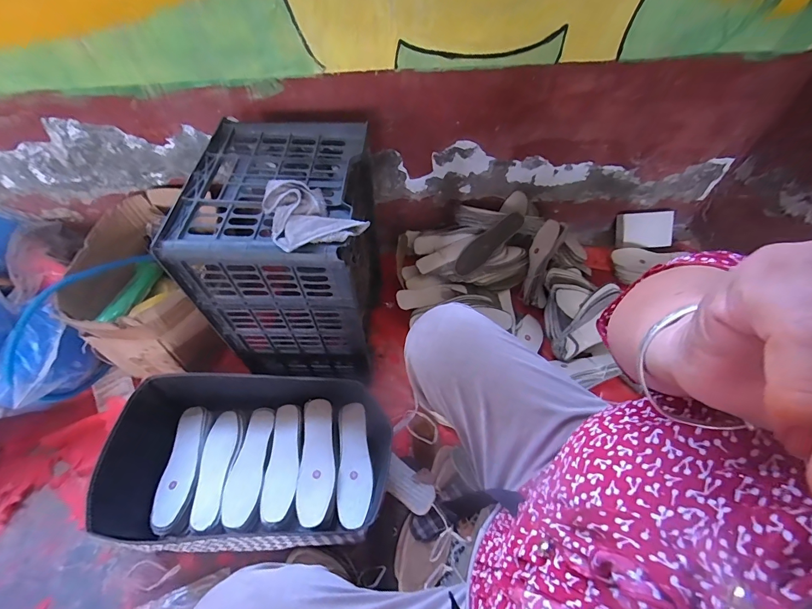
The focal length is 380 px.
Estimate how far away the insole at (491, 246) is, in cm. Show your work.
Edge pixels: (456, 273), (519, 212)
True size ~ 23.4 cm
Size in the image = sqrt((519 - 456)**2 + (273 - 212)**2) = 88 px
Distance from the camera = focal length * true size / size in the image = 380 * 23.4 / 88 = 101.0 cm
